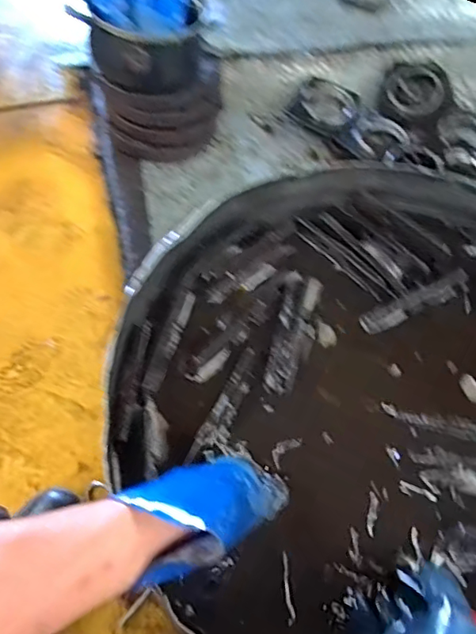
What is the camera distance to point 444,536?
503mm

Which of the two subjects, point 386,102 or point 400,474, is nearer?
point 400,474

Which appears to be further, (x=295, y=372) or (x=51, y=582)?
(x=295, y=372)

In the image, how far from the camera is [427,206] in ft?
2.22

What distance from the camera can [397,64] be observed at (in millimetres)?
1302

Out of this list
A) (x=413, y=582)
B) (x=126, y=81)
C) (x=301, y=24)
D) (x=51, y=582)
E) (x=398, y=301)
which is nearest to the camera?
(x=51, y=582)

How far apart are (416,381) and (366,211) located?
0.766 ft

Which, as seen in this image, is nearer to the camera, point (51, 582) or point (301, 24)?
point (51, 582)

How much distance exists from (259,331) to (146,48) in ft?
2.06

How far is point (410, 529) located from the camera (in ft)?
1.67

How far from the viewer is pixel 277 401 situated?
1.881 ft

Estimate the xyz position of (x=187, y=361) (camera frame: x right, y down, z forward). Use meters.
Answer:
(-0.054, 0.047, 0.584)

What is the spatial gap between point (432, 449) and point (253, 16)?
1304 millimetres

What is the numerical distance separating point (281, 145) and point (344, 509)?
0.91m

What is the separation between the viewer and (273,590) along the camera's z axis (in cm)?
47.6

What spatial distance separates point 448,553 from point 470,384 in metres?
0.18

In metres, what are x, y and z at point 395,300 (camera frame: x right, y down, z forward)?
(0.178, -0.019, 0.617)

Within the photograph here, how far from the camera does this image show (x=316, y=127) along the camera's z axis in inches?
49.05

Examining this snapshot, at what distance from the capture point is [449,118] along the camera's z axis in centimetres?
122.9

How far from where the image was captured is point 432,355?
1.945ft

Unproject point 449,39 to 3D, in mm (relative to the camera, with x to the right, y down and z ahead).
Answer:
(562, -737, 1444)

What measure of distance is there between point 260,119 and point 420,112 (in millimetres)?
365

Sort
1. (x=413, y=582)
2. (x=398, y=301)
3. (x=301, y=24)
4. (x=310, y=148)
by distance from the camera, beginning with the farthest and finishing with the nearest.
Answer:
(x=301, y=24), (x=310, y=148), (x=398, y=301), (x=413, y=582)
